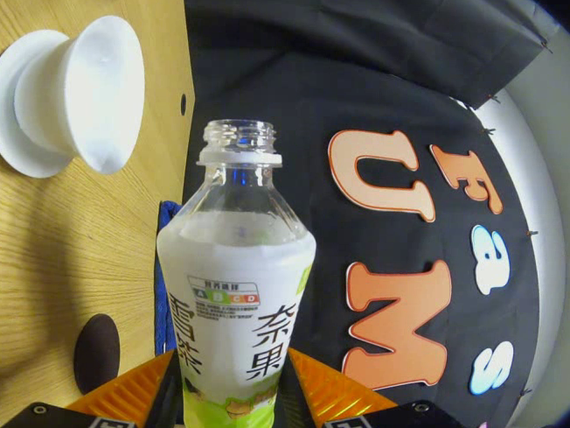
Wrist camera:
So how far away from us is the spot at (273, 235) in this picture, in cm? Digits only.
8.5
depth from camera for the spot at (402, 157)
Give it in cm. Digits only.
67.3
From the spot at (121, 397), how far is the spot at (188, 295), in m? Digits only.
0.057
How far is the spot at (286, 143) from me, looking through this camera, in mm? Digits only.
601
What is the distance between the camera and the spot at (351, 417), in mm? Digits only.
66
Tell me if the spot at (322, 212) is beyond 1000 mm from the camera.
No
